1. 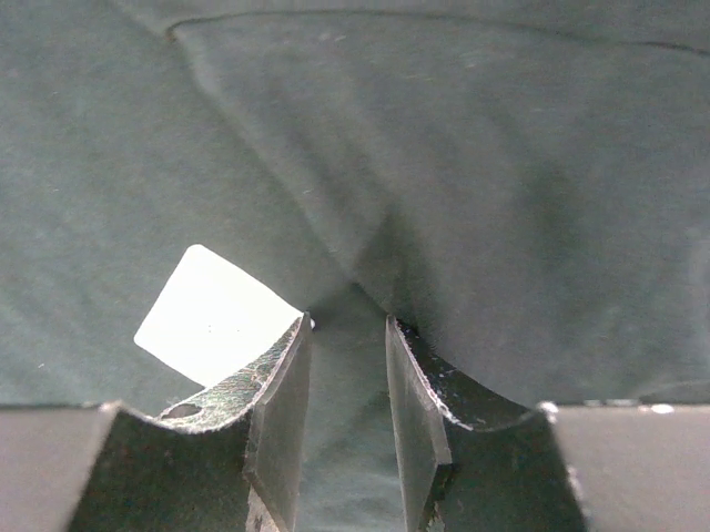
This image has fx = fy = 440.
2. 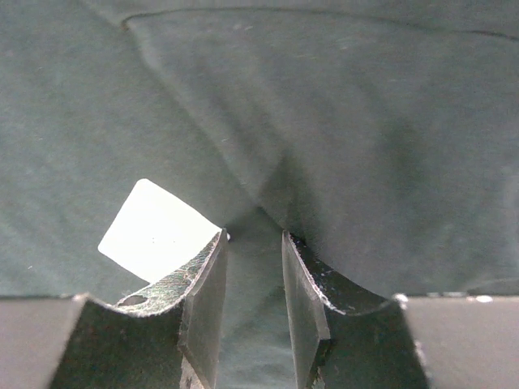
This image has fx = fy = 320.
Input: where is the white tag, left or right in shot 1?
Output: left
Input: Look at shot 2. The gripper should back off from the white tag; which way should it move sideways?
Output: right
